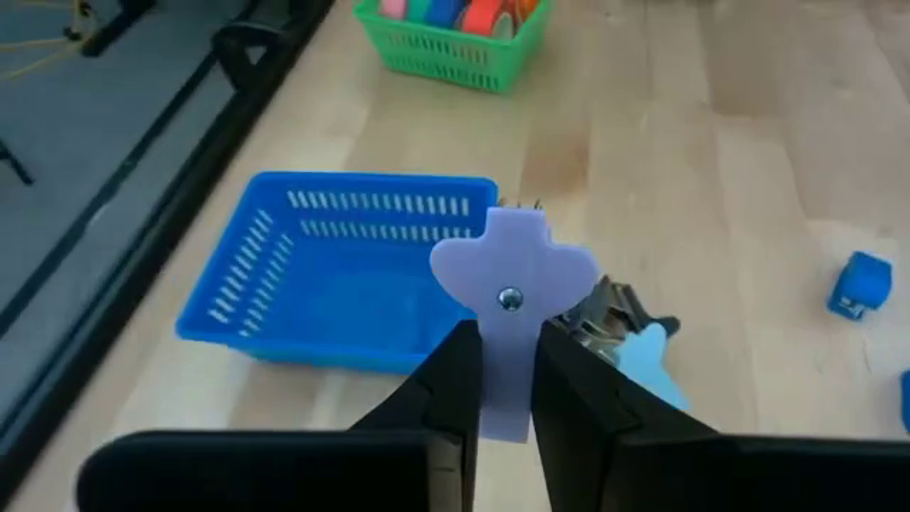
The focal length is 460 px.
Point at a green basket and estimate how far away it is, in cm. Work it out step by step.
Position in the image: (465, 59)
Edges: (376, 46), (536, 46)
Size in pixels = 536 - 376 = 160 px
Real size ≈ 14.2 cm
Depth = focal length × real size / size in pixels = 460 × 14.2 / 160 = 40.8 cm
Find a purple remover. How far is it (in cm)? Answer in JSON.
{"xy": [519, 278], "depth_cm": 9.4}
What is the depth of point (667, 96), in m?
0.378
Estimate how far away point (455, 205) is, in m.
0.278
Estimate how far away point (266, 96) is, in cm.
41.8
